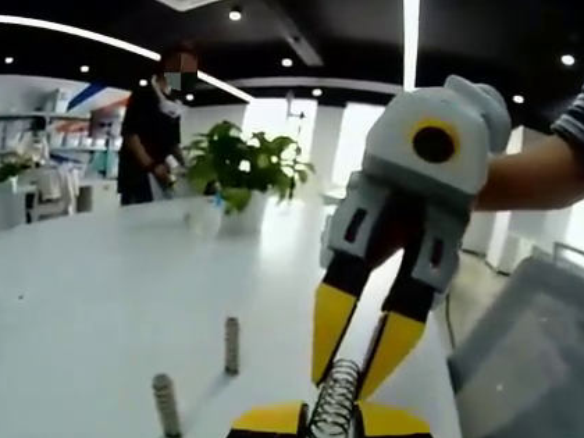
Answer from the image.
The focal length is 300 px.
From the lens, the surface at (123, 217) is about 0.92 meters away.
In the real scene, the surface at (230, 111) and the surface at (296, 221) are separated by 5.02 meters, point to point.
The surface at (526, 136) appears at a camera distance of 3.41 meters.
Comparing the surface at (230, 111) and the surface at (483, 241), the smaller distance from the camera belongs to the surface at (483, 241).
The surface at (526, 136) and the surface at (483, 241) sit about 1.95 meters from each other.
